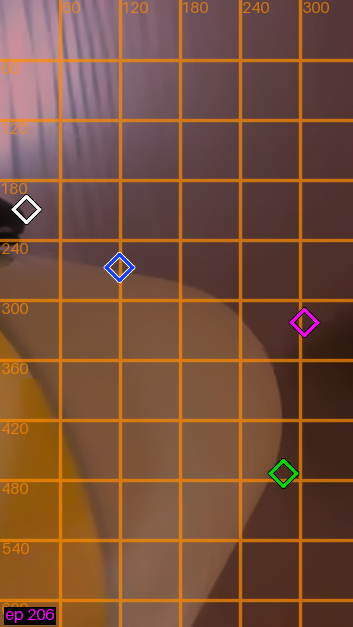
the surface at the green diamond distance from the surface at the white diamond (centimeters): 13.0
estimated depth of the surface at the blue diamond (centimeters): 22.7
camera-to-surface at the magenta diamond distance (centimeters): 21.2
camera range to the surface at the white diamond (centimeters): 23.4
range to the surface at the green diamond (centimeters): 22.4
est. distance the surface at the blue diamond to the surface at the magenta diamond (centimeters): 6.7
